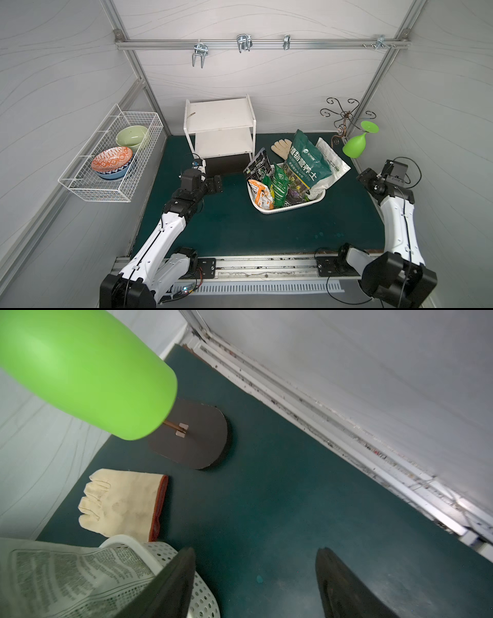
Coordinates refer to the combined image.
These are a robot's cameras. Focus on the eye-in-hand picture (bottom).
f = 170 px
how far ahead along the gripper direction is the perforated basket at x=204, y=592
Answer in inches. -> Something like 3.3 inches.
In the wrist camera image, what side-to-side and up-down translation aligns the tool tip with the perforated basket at x=204, y=592? Answer in inches. -> Approximately 2.8 inches to the left and 7.4 inches down.
